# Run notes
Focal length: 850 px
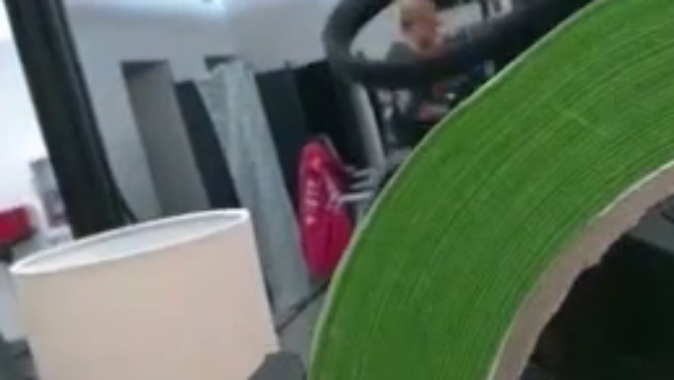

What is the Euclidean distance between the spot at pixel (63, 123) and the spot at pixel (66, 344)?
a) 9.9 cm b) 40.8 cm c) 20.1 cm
c
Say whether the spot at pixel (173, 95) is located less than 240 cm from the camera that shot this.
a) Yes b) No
b
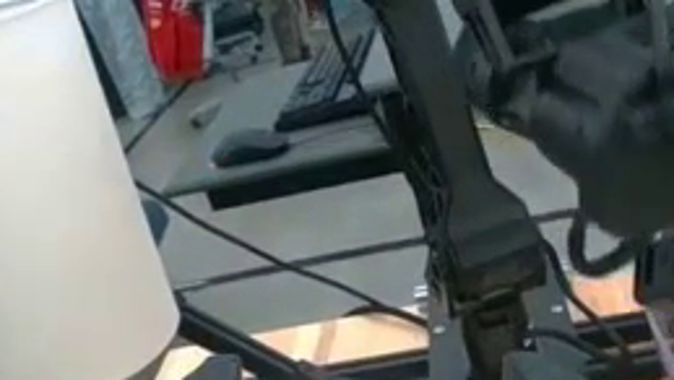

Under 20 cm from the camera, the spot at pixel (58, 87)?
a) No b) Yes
a
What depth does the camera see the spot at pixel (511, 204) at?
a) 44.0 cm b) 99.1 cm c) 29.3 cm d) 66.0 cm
d
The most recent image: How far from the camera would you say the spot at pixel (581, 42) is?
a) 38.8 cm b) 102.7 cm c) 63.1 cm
a
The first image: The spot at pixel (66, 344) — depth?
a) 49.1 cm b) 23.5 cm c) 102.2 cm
a
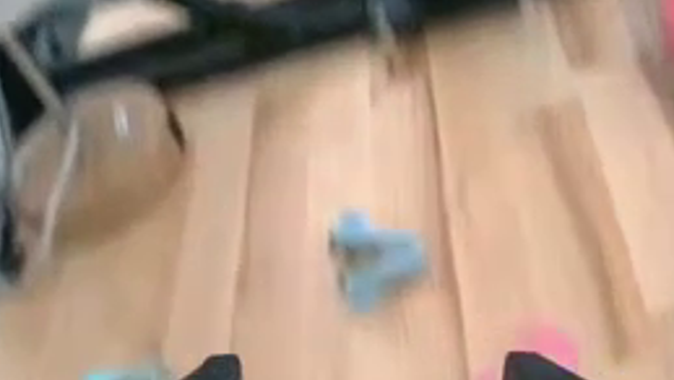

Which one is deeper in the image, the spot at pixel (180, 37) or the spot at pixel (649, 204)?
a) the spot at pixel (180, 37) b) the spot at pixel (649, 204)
a
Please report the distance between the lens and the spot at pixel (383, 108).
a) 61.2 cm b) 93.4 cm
a
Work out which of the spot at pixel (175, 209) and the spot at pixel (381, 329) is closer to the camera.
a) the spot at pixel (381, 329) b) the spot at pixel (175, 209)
a
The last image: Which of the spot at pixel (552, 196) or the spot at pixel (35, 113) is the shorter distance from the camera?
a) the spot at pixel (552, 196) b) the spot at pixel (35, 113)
a
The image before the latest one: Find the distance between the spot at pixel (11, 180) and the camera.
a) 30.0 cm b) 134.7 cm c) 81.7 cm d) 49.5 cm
d
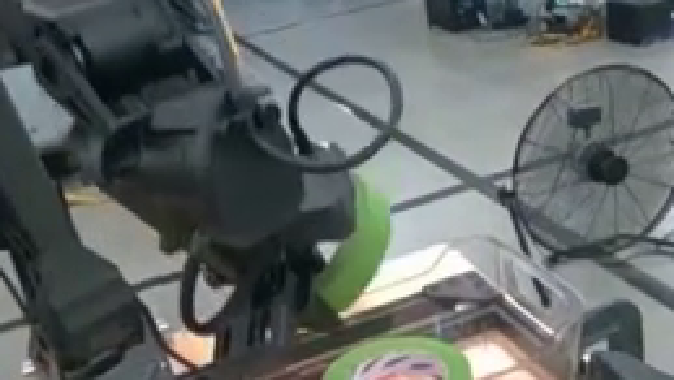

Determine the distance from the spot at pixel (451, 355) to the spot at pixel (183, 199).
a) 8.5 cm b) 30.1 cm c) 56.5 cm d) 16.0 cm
b
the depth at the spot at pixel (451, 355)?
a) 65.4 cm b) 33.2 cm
a
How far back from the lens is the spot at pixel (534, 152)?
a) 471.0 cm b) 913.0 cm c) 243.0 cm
c
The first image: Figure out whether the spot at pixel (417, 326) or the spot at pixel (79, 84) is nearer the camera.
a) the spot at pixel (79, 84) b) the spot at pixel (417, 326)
b
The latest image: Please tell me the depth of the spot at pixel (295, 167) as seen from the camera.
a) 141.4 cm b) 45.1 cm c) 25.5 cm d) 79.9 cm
b
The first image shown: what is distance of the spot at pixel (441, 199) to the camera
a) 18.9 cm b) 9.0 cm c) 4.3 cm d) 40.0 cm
b
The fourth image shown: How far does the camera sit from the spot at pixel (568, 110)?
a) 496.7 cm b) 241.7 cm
b
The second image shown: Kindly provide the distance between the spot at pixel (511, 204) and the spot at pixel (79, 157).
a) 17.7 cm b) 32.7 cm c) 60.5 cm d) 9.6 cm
b
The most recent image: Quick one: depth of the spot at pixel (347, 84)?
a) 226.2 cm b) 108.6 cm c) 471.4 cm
c
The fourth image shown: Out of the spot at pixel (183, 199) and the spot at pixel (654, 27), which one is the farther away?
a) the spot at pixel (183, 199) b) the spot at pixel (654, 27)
b
